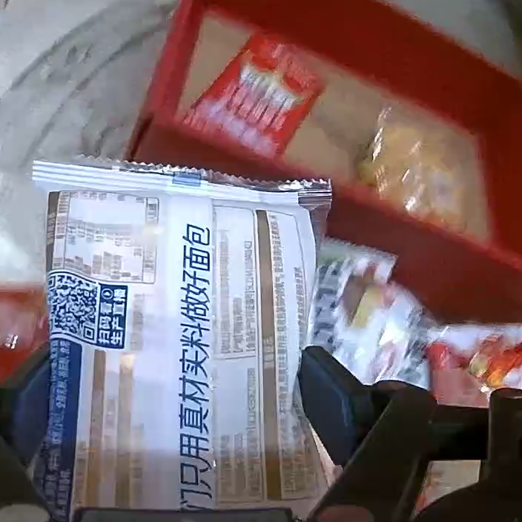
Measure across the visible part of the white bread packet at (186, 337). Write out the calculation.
Real span ≈ 6.8 cm
Endpoints: (50, 337), (308, 337)
Span in pixels = 308 - 50 = 258 px
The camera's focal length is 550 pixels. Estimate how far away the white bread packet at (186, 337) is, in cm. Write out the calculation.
Distance from the camera = focal length · real span / span in pixels = 550 · 6.8 / 258 = 14.5 cm
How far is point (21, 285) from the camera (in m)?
0.24
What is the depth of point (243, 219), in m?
0.16
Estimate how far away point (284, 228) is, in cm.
16.1
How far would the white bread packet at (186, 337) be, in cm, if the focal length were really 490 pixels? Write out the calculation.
Distance from the camera = focal length · real span / span in pixels = 490 · 6.8 / 258 = 12.9 cm
